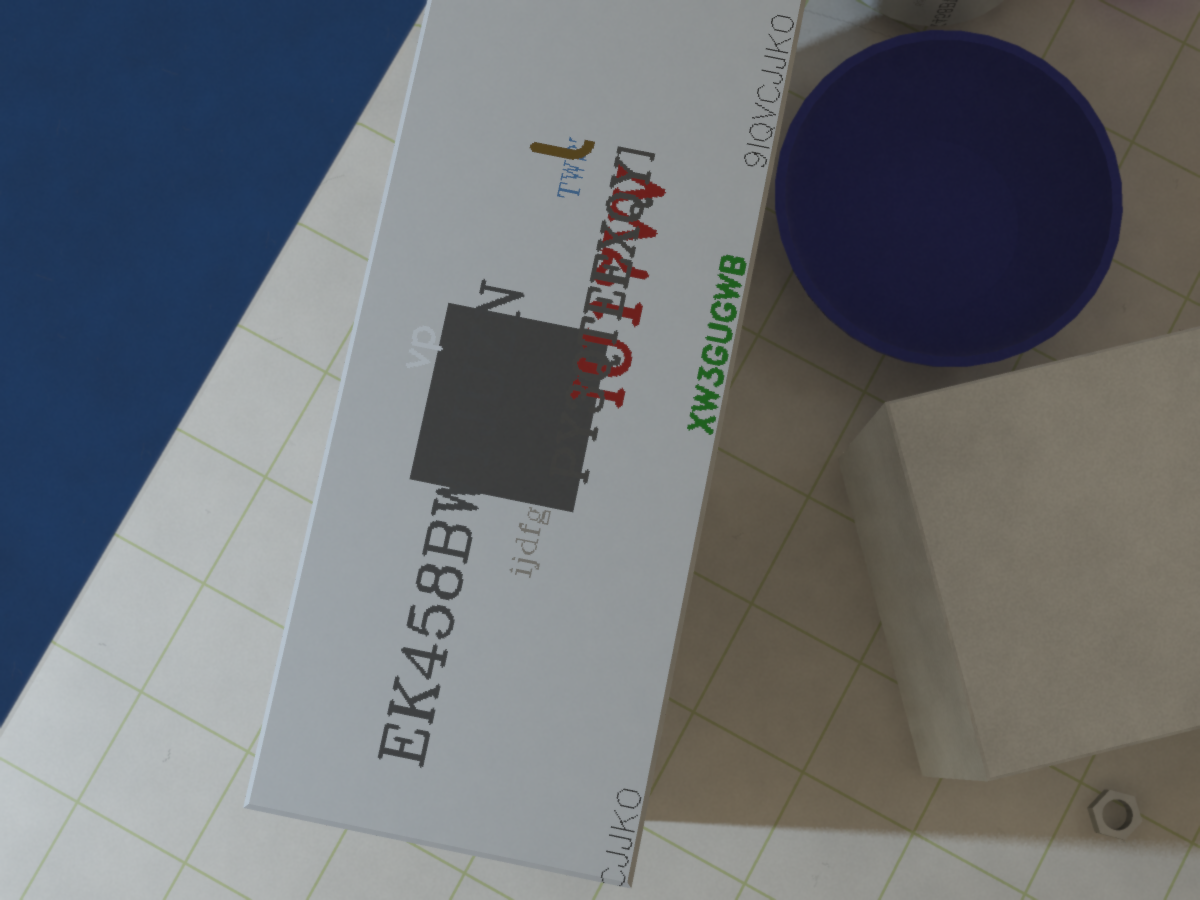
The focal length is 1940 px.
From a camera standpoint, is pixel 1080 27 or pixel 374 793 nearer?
pixel 374 793

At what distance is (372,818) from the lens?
281mm

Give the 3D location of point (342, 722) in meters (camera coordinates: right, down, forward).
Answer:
(-0.038, 0.040, 0.283)

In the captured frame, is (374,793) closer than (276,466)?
Yes

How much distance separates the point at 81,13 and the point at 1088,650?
114.4cm

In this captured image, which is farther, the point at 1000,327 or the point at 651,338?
the point at 1000,327

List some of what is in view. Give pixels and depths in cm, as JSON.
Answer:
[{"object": "box", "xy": [528, 429], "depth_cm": 29.0}]

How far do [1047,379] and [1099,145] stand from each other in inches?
4.29

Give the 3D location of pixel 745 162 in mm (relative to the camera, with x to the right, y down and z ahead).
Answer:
(22, -44, 297)

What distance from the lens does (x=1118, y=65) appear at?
605mm

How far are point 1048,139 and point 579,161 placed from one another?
0.32m

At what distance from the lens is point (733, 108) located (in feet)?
0.98

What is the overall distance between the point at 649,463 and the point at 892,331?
0.991 ft

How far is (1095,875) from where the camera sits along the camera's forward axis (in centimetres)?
56.7

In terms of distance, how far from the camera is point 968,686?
0.48 m

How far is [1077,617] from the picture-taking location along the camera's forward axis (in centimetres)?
48.1

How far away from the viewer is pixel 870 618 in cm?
57.8

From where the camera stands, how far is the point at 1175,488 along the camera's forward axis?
48.6 centimetres
